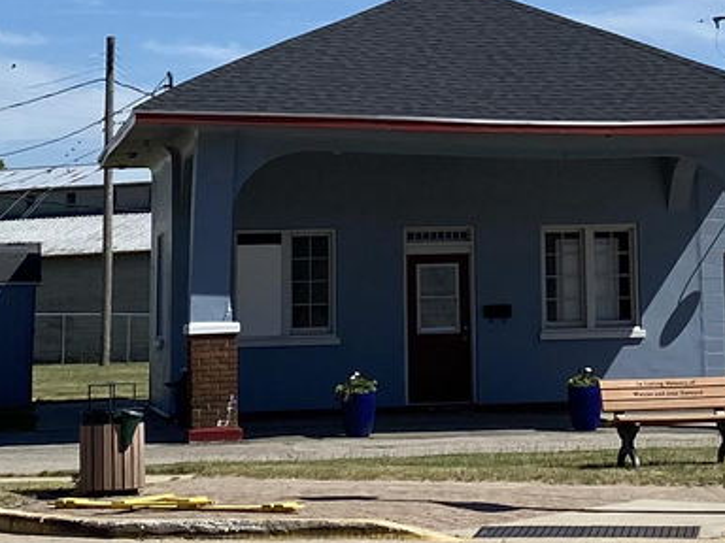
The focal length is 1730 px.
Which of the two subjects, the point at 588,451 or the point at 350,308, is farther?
the point at 350,308

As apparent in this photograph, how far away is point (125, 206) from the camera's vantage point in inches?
2607

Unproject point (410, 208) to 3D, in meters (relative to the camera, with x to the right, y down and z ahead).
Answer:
(0.68, -0.90, 24.41)

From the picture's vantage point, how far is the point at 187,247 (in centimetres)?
2396

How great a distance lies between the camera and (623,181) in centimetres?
2474

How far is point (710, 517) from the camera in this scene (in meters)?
14.0

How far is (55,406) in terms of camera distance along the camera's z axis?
2998cm

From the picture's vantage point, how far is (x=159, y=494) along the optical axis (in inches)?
613

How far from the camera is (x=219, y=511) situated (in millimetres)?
14513

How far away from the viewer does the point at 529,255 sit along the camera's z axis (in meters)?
24.6

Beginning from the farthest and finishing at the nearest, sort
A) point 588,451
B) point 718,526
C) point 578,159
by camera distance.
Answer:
point 578,159, point 588,451, point 718,526

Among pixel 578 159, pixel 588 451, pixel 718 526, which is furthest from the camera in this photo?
pixel 578 159

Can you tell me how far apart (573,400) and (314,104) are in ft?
16.4

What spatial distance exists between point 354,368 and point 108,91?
28171mm

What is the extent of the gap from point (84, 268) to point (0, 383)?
29604 mm

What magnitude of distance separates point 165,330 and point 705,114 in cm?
896

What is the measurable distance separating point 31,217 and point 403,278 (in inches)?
1789

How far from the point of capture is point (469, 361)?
971 inches

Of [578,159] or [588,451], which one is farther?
[578,159]

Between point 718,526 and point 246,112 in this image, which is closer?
point 718,526

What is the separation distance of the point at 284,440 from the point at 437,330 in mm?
4060

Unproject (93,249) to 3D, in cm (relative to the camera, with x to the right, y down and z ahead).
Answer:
(-883, -72, 5693)

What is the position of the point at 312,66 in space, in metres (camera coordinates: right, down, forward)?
(-0.65, -2.64, 22.18)
